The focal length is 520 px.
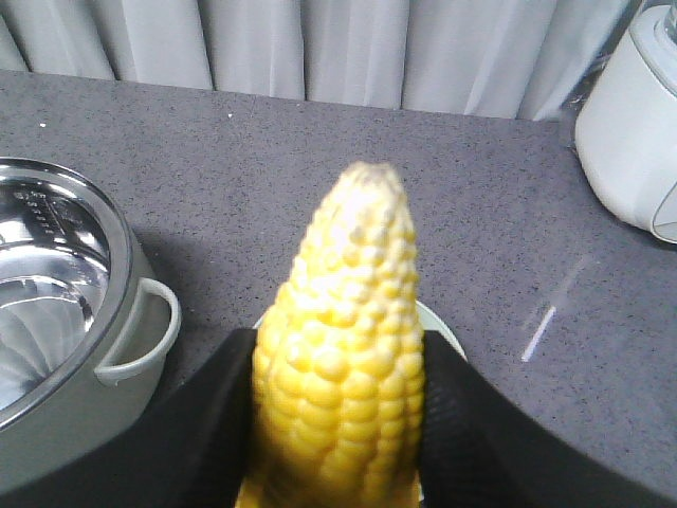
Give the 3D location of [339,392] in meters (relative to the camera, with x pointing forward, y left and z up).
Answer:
(0.097, 0.000, -0.029)

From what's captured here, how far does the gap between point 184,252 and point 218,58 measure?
11.32 inches

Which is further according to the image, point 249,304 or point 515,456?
point 249,304

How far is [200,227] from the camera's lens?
55.6 cm

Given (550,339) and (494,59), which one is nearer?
(550,339)

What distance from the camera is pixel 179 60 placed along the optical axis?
67.5cm

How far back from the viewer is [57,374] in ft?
1.04

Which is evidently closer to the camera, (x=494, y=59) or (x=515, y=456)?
(x=515, y=456)

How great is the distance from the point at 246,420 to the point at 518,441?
51 millimetres

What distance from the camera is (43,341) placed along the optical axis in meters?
0.45

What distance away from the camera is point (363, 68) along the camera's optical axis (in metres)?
0.67

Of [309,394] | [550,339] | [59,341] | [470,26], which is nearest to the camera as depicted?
[309,394]

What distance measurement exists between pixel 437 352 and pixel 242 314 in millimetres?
405

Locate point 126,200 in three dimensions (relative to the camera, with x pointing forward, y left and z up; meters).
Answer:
(0.574, 0.231, 0.037)

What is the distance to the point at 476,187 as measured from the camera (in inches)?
24.06

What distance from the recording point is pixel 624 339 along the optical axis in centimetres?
49.5

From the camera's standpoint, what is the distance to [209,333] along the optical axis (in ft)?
1.57

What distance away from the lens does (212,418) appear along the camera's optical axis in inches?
3.20

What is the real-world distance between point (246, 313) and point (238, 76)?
1.156 feet

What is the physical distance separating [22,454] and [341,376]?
0.31 m

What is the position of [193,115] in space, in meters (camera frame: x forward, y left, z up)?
(0.669, 0.185, 0.151)

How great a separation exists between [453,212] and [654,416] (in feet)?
0.87

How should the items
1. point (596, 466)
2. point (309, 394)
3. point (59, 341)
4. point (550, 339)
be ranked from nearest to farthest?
1. point (596, 466)
2. point (309, 394)
3. point (59, 341)
4. point (550, 339)
